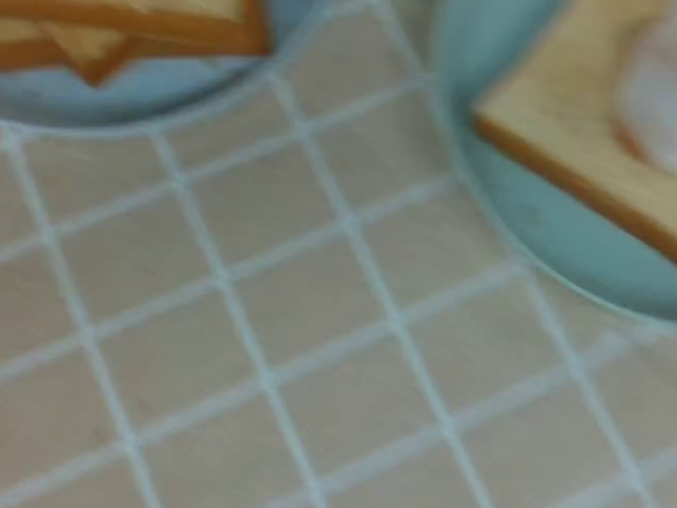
In this picture, how far from the camera is point (488,159) (centimeters)? Tell me briefly.
Close to 33.1 centimeters.
camera to point (124,334) distance pls
(Unit: centimeters) Tell me briefly.
Around 32.6 centimeters.
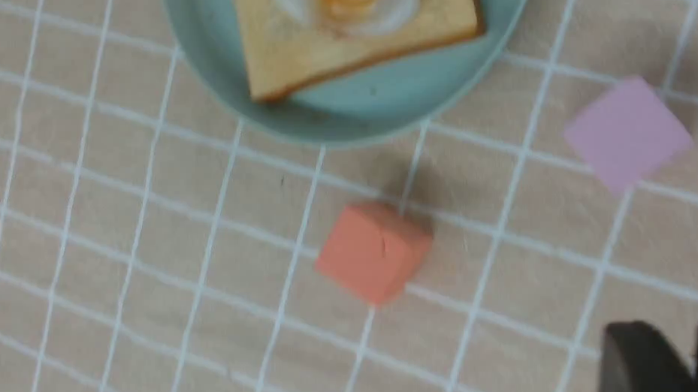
In this picture, how far from the camera is point (571,142) (centimeters)? Tell me briefly.
Close to 26.3 centimeters.
camera to point (94,351) distance pls
(Unit: centimeters) Tell me briefly.
Around 41.1 centimeters.
